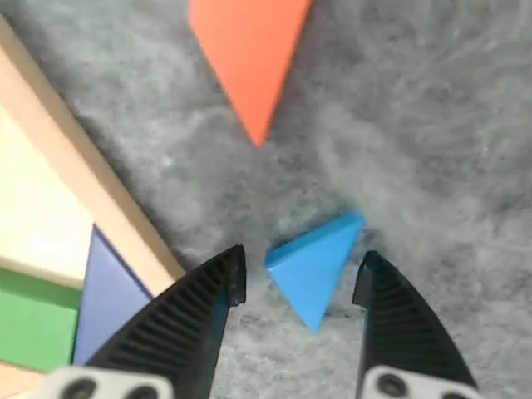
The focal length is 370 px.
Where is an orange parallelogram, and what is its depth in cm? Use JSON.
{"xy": [248, 37], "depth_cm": 8.9}
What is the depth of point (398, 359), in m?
0.081
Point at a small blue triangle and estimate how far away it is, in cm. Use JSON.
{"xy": [305, 266], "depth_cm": 11.8}
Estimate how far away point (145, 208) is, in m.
0.119
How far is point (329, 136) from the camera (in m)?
0.108
